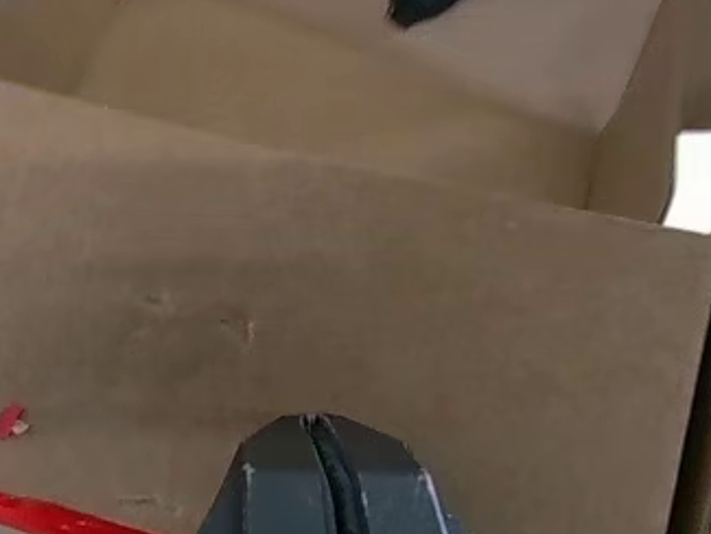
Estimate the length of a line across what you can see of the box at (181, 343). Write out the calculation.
Physical size ≈ 5.2 cm
Endpoints: (123, 530), (244, 146)
Size in pixels = √((244 - 123)² + (530 - 146)²) = 403 px
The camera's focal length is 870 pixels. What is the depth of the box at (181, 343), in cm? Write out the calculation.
Distance from the camera = focal length · physical size / size in pixels = 870 · 5.2 / 403 = 11.2 cm
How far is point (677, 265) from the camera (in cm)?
10.2
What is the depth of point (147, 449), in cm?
10.8
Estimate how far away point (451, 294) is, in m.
0.11
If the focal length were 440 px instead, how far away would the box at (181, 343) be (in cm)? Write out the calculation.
Distance from the camera = focal length · physical size / size in pixels = 440 · 5.2 / 403 = 5.7 cm
